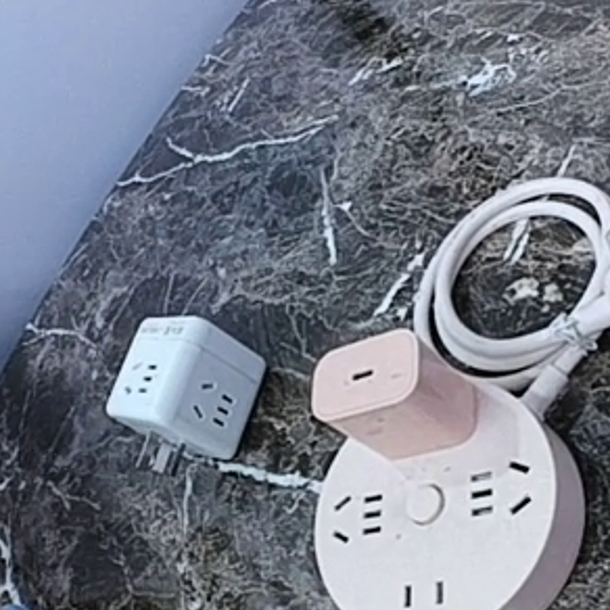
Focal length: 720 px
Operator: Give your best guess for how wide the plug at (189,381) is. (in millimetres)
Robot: Somewhere near 72 mm.
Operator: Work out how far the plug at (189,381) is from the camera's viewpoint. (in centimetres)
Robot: Roughly 33.7 cm from the viewpoint.
